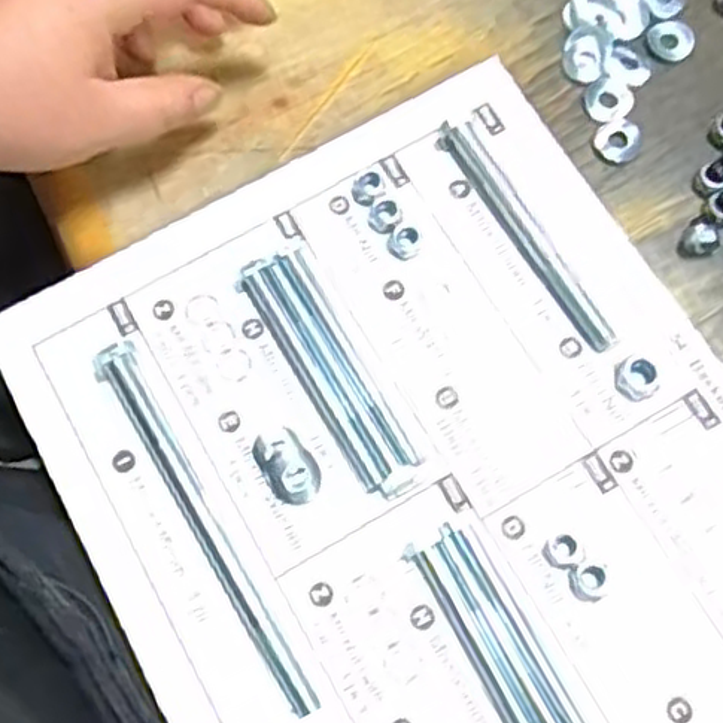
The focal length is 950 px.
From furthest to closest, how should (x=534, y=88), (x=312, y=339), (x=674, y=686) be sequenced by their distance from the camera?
(x=534, y=88) → (x=312, y=339) → (x=674, y=686)

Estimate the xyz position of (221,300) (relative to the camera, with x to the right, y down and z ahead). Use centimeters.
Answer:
(-5.6, -2.5, 37.8)

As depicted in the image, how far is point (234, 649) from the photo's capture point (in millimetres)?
340

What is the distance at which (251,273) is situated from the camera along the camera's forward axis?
1.214 feet

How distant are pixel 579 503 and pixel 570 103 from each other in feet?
0.57

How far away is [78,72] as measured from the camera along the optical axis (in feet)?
1.13

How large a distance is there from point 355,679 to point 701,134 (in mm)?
262

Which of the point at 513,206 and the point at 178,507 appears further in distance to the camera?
the point at 513,206

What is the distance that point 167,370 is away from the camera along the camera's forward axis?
37.0cm

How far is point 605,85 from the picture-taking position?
409 mm

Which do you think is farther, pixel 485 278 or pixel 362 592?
pixel 485 278

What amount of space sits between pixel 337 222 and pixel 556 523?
0.15 metres

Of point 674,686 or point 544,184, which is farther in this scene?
point 544,184

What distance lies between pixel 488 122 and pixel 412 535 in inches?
6.88

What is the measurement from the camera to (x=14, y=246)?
0.47 meters

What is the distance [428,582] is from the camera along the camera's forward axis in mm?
344

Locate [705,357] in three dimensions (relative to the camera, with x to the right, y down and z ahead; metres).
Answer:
(0.133, -0.002, 0.370)

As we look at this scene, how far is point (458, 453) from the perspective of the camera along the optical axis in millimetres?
360

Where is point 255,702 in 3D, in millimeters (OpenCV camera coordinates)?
(-37, 119, 334)

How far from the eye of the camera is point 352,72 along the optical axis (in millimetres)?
417

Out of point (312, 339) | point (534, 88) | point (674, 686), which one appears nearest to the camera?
point (674, 686)

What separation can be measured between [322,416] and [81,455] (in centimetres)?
9.4

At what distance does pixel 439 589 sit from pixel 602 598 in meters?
0.06
